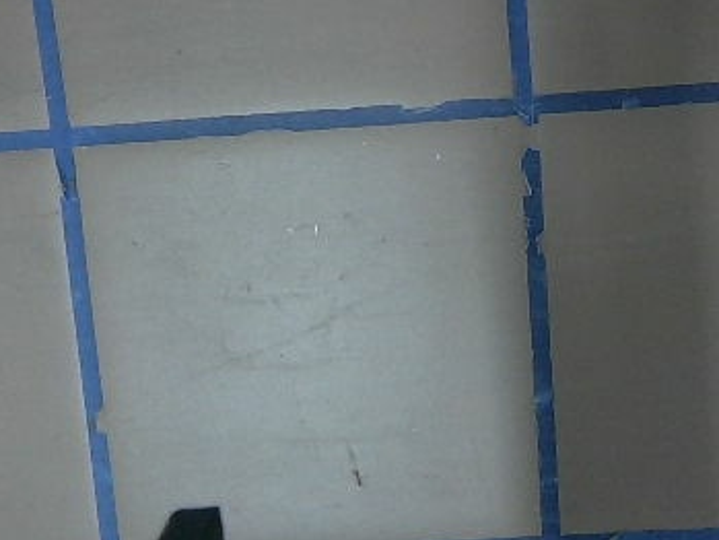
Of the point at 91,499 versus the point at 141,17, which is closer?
the point at 141,17

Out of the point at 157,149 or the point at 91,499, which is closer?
the point at 157,149

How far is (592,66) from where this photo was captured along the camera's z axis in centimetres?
46.8

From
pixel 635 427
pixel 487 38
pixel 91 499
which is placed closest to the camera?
pixel 487 38

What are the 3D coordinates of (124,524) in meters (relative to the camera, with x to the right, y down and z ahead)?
(-0.127, 0.138, 0.549)

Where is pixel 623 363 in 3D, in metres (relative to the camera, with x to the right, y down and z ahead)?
(0.139, 0.050, 0.502)

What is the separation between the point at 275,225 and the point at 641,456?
23.1 cm

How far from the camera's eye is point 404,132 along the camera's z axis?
48.5 cm

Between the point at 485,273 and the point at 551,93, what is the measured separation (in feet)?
0.325

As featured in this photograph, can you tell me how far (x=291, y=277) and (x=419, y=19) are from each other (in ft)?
0.490

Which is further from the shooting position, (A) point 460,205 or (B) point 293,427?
(B) point 293,427

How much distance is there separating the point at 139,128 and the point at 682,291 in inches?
11.58

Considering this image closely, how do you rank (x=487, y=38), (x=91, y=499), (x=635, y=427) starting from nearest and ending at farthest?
(x=487, y=38) < (x=635, y=427) < (x=91, y=499)

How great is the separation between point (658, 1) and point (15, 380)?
391 mm

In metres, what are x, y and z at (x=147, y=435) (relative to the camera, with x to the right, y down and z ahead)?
(-0.114, 0.089, 0.536)

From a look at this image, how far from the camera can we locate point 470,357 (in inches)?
20.04

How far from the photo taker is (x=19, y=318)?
52.7 cm

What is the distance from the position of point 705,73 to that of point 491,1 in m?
0.114

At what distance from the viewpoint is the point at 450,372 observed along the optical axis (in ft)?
1.679

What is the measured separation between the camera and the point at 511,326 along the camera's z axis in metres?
0.503

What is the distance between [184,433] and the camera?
534mm

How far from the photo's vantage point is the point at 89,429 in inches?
21.19

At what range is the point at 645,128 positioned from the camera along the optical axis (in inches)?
18.60
